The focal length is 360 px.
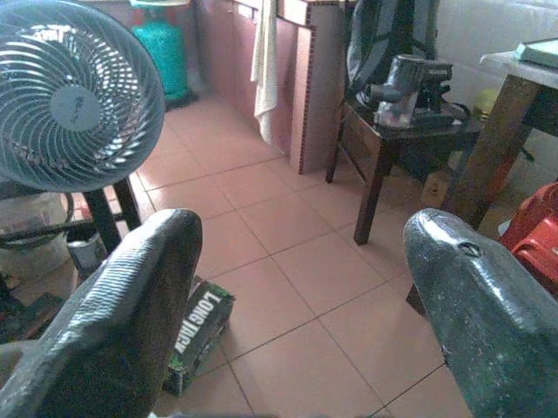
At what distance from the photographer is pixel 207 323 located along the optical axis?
2.707ft

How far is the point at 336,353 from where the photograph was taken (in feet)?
3.02

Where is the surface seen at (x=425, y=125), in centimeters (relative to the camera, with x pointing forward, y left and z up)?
(108.0, -43.2, 25.0)

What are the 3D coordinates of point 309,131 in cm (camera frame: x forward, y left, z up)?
(144.4, -10.9, 30.8)

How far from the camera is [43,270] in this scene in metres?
1.01

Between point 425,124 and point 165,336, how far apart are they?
1.14 metres

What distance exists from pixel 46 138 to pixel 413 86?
903 mm

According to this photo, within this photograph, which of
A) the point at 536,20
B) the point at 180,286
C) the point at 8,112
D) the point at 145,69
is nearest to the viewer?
the point at 180,286

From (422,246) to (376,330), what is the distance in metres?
0.98

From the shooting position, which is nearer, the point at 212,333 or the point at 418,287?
the point at 418,287

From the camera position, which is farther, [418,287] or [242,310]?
[242,310]

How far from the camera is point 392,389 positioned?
86.2 centimetres

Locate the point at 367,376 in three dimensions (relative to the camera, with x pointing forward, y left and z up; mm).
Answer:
(882, -210, -421)

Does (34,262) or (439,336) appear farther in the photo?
(34,262)

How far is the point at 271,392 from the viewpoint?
33.07 inches

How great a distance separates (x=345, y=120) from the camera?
4.057 ft

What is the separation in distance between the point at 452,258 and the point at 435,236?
0.01 m

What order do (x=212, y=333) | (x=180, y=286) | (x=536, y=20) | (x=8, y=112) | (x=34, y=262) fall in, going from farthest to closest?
(x=536, y=20) > (x=34, y=262) > (x=212, y=333) > (x=8, y=112) > (x=180, y=286)

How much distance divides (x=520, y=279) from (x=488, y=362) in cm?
1.6

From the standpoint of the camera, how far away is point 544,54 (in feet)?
1.94

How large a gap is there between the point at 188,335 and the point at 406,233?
0.79 metres

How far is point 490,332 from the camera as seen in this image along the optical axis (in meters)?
0.06

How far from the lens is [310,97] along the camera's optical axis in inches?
53.68
